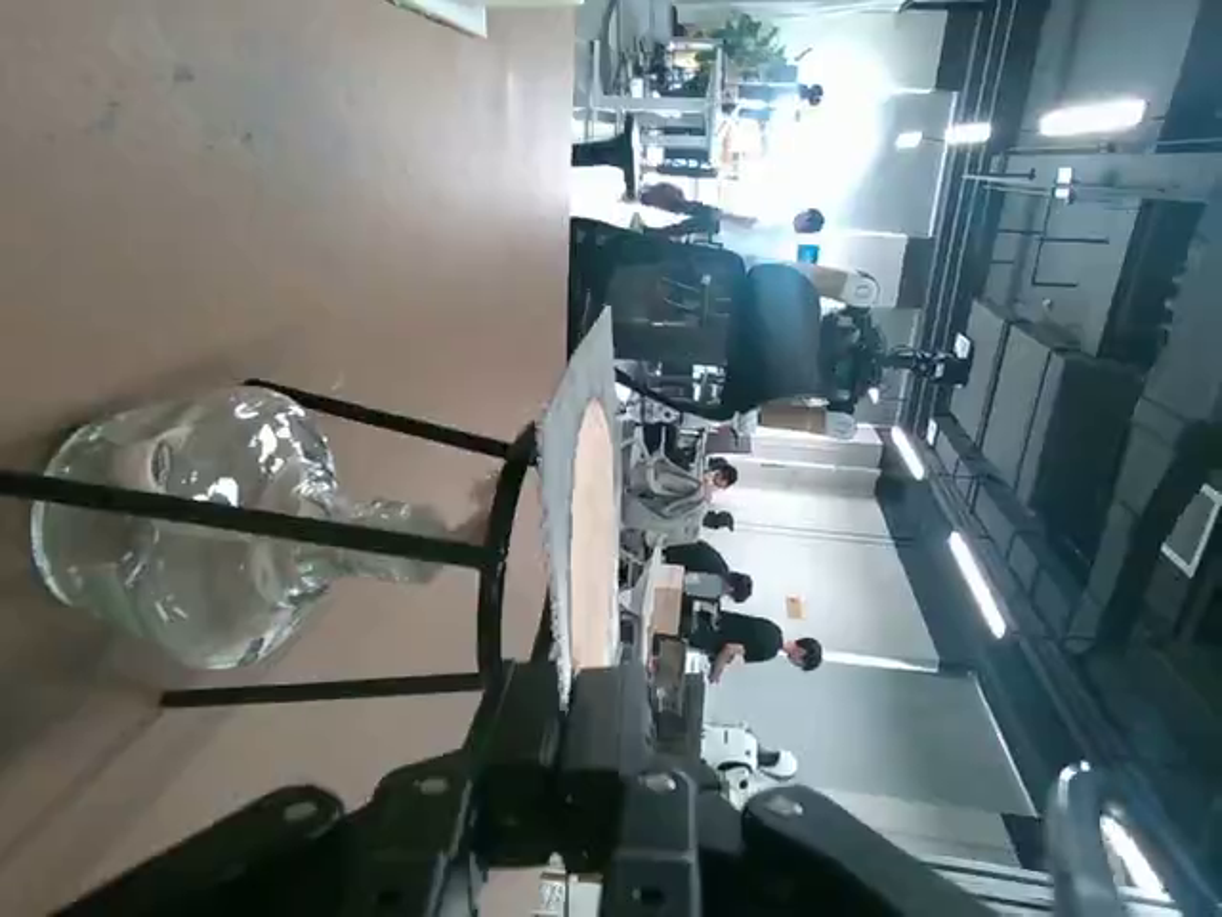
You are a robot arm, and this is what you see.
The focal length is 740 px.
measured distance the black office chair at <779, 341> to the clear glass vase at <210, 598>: 170.0 cm
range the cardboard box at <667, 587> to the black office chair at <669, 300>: 133.7 cm
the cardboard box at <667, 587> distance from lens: 282.7 cm
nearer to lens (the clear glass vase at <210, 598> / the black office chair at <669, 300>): the clear glass vase
